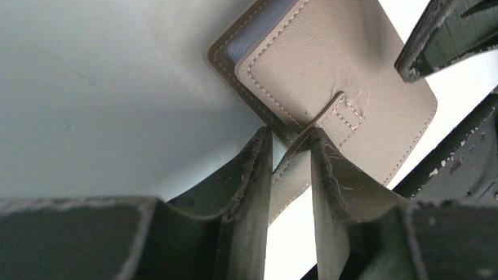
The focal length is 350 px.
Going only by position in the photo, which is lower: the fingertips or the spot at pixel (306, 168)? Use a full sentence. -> The spot at pixel (306, 168) is lower in the photo.
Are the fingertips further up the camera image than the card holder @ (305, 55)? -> No.
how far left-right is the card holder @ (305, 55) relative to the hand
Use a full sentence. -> The off-center distance of the card holder @ (305, 55) from the gripper centerline is 0.6 centimeters right.
